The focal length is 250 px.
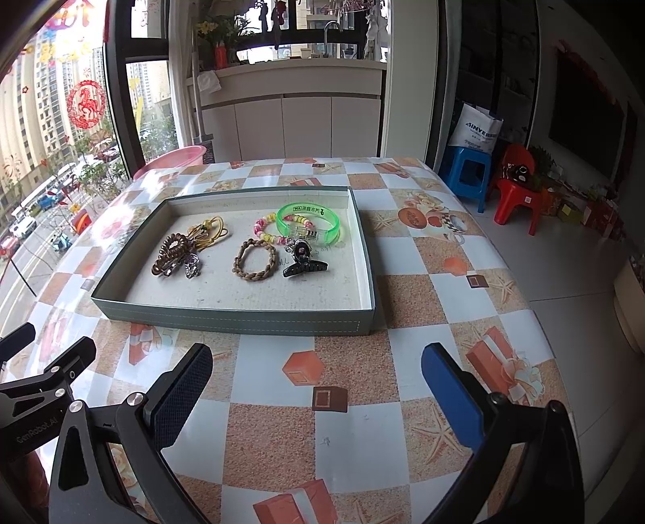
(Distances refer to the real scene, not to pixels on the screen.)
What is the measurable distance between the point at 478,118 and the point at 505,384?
5.143 ft

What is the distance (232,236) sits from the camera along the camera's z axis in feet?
0.983

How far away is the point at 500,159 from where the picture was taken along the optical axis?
130.7cm

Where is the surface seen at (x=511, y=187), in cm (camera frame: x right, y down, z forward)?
(129.0, -58.3, 118.1)

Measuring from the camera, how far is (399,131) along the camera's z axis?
1.172 metres

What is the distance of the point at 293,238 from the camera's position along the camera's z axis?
0.892 feet

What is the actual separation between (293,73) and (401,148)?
0.761m

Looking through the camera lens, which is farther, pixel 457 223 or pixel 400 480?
pixel 457 223

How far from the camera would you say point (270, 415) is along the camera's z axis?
0.157m

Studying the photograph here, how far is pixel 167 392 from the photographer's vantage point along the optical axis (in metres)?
0.069

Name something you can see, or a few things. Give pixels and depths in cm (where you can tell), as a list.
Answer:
- green bangle (312, 221)
- pink basin (171, 159): 106.5 cm
- pastel bead bracelet (266, 232)
- whole tray (242, 321): 18.9 cm
- braided tan bracelet (254, 259)
- small silvery charm (193, 266): 25.5 cm

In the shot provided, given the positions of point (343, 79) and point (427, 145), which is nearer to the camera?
point (343, 79)

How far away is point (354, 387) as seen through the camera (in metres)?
0.173

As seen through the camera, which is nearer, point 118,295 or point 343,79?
point 118,295

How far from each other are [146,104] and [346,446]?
65.56 inches

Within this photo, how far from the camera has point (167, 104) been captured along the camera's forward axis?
3.589 ft

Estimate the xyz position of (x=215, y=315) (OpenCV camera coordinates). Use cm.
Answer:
(-8.0, 3.1, 18.4)

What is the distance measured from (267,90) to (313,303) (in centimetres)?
142.5
